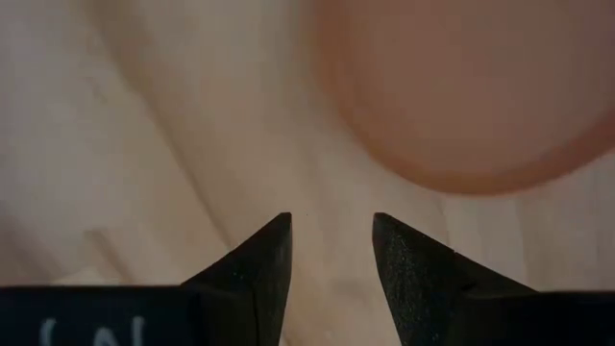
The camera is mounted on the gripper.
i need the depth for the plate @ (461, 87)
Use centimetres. Around 16.5 centimeters.
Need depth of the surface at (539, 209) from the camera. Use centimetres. Roughly 19.4 centimeters from the viewpoint.
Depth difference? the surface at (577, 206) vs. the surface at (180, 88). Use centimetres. Roughly 3.7 centimeters farther from the camera.
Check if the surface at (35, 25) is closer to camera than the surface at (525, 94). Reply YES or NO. YES
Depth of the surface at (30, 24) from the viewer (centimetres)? Depth: 14.4 centimeters.
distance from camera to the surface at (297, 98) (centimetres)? The depth is 16.3 centimeters.
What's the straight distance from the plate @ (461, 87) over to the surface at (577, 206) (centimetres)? Around 11.4 centimeters.
